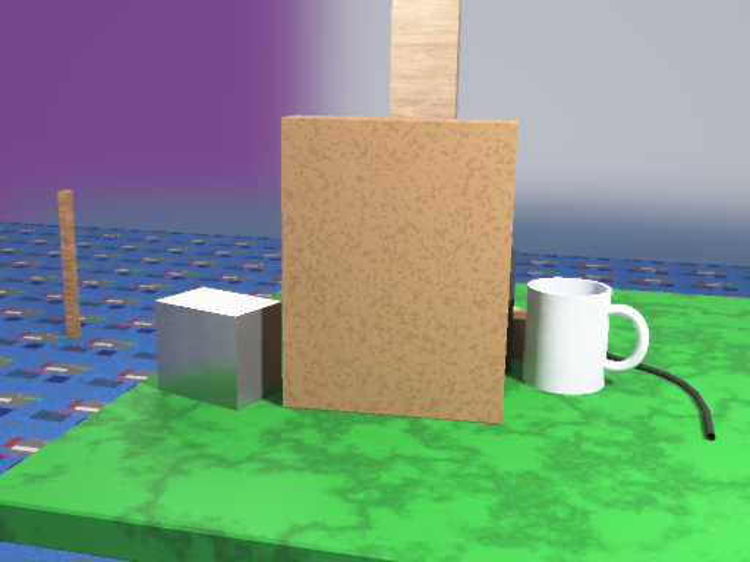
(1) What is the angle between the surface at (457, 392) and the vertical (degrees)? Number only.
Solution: 0
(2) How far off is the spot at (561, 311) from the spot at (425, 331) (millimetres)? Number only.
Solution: 140
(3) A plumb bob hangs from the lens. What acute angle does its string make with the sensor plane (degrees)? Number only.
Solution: 13
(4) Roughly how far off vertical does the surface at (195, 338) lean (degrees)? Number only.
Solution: 0
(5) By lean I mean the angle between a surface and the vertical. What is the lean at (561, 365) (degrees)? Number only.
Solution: 0
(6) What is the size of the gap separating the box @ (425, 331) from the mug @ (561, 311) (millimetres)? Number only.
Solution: 54
